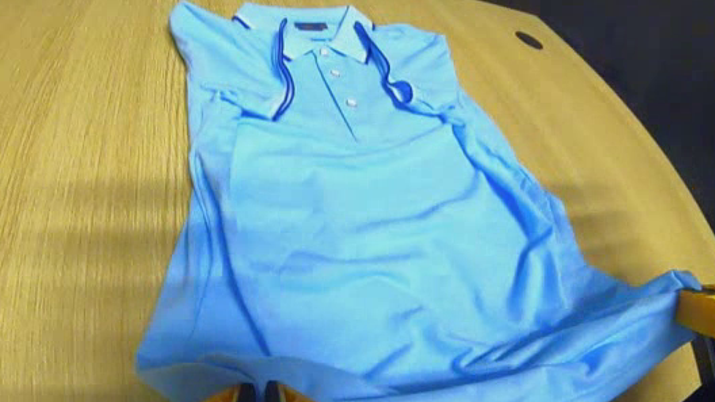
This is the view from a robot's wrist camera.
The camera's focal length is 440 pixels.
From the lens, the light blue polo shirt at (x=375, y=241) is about 12.0 in away.
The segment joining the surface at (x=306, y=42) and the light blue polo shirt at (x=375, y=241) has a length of 11.1 in.
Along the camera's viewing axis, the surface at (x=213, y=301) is 9.6 in out.
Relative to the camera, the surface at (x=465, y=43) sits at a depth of 22.4 in.
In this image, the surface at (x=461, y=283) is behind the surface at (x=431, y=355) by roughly 1.6 in.
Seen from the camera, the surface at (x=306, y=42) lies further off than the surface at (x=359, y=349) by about 7.9 in.
